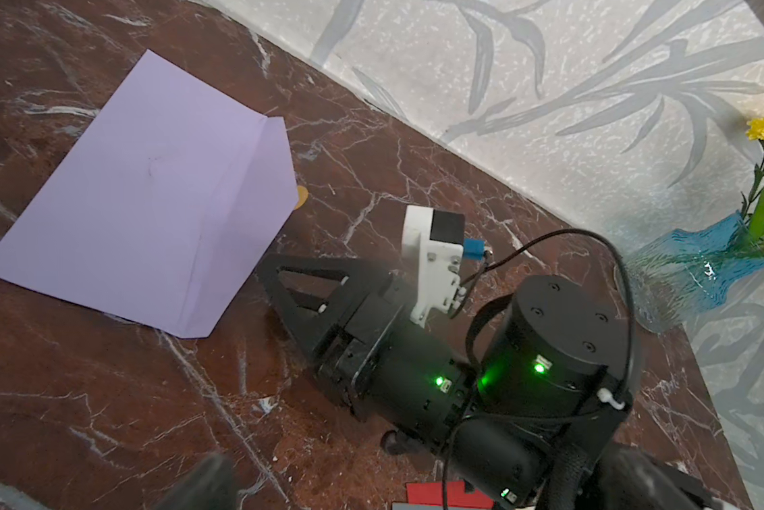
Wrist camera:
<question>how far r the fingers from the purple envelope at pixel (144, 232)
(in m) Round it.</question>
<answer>roughly 0.30 metres</answer>
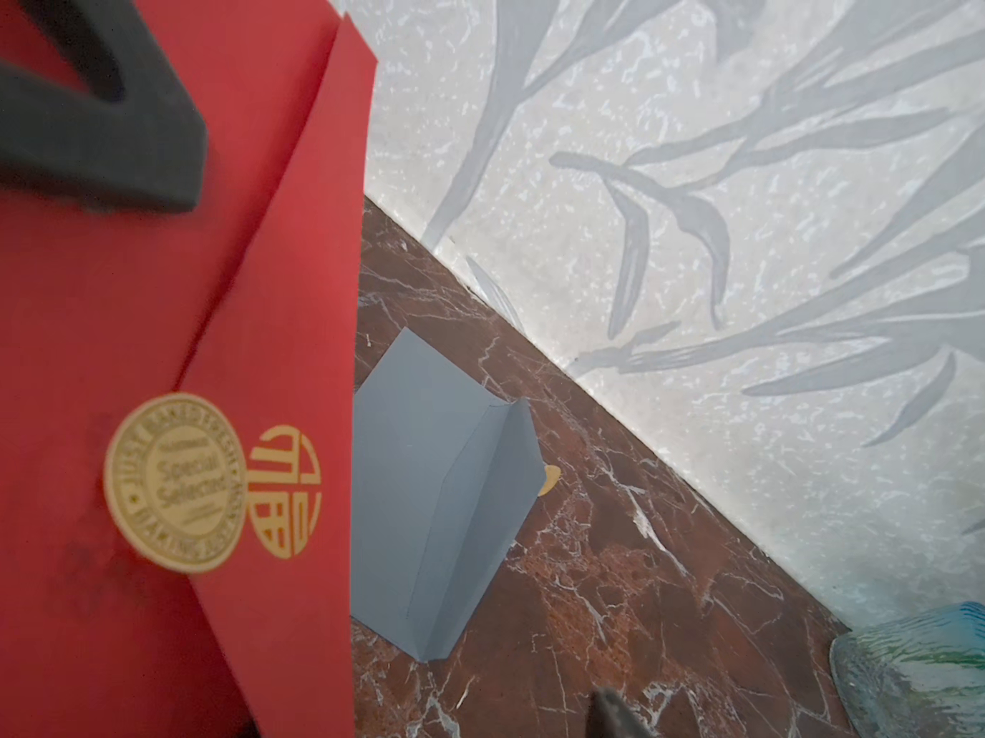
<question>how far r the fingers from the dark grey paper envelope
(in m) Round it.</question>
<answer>roughly 0.25 metres</answer>
